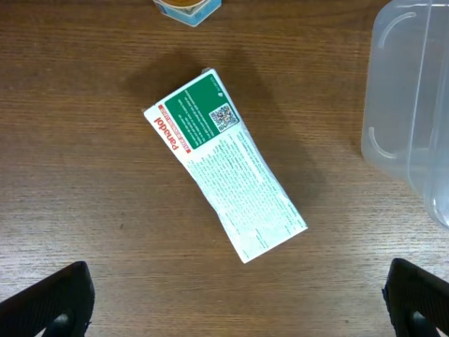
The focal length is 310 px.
The green label located at (200, 109) appears at a camera distance of 0.185 m.
The green label located at (200, 109) has a width of 0.034 m.
